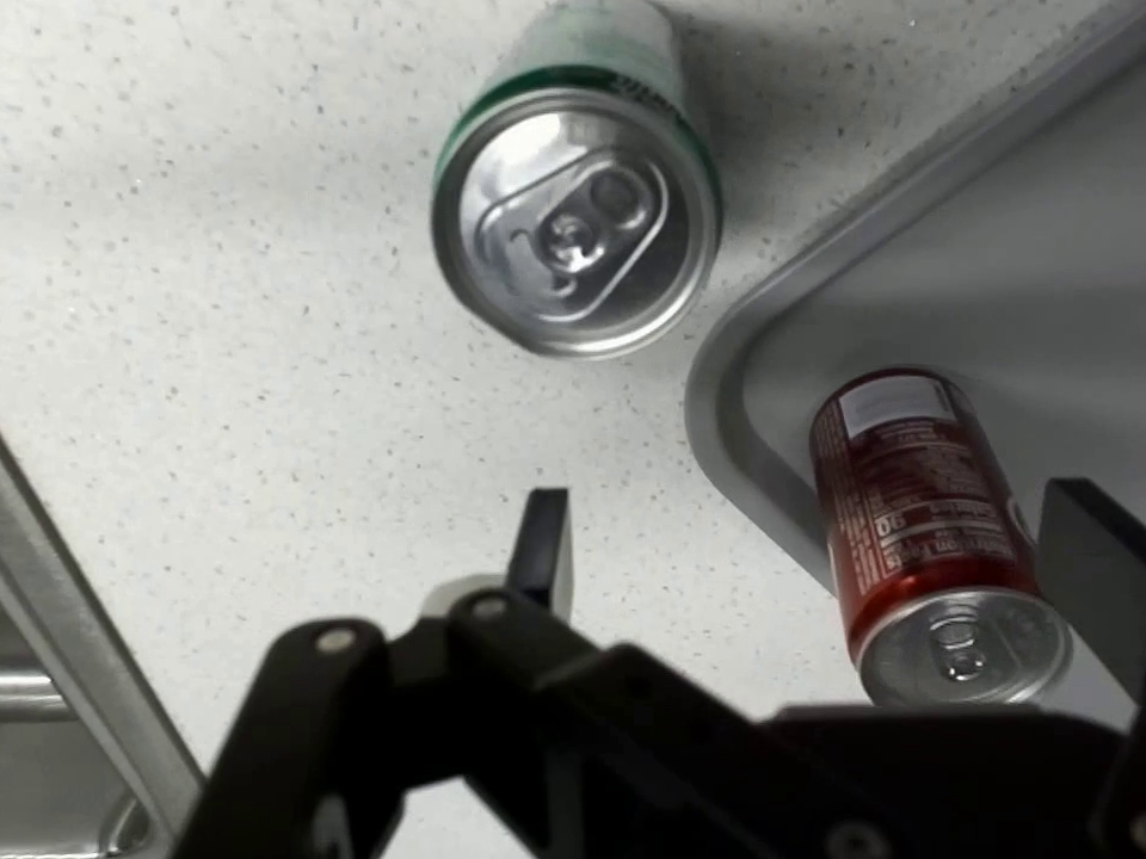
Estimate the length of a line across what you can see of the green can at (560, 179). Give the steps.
True size ≈ 5.1 cm
Endpoints: (435, 179), (716, 179)
Size in pixels = 716 − 435 = 281 px
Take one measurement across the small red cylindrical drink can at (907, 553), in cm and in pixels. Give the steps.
True size ≈ 5.3 cm
Endpoints: (836, 584), (1016, 508)
Size in pixels = √((1016 − 836)² + (584 − 508)²) = 195 px
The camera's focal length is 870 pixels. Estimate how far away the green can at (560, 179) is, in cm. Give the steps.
Distance = focal length × true size / size in pixels = 870 × 5.1 / 281 = 15.8 cm
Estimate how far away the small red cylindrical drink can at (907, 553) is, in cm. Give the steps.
Distance = focal length × true size / size in pixels = 870 × 5.3 / 195 = 23.6 cm
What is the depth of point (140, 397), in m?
0.32
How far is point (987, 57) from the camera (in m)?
0.24
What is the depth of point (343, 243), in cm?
27.9
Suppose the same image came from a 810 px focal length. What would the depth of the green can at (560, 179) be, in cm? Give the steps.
Distance = focal length × true size / size in pixels = 810 × 5.1 / 281 = 14.7 cm
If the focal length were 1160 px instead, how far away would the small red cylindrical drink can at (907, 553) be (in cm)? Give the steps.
Distance = focal length × true size / size in pixels = 1160 × 5.3 / 195 = 31.5 cm
